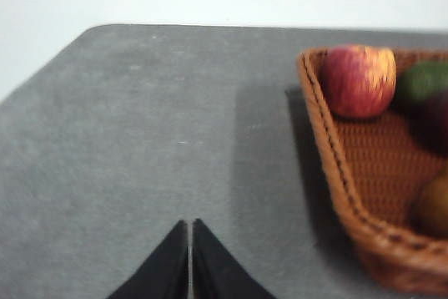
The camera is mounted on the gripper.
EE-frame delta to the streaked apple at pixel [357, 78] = Right by 0.154 meters, up by 0.000 meters, forward by 0.246 meters.
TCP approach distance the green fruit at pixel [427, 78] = 0.257 meters.
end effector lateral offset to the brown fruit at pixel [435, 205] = Right by 0.158 meters.
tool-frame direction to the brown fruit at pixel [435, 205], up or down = Down.
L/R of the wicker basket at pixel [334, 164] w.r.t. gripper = Right.
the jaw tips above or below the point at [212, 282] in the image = Above.
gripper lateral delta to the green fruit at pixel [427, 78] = Right by 0.225 meters.
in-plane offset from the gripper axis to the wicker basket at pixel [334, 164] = Right by 0.092 meters, down by 0.030 meters.
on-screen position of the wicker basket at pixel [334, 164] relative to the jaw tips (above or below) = Above.
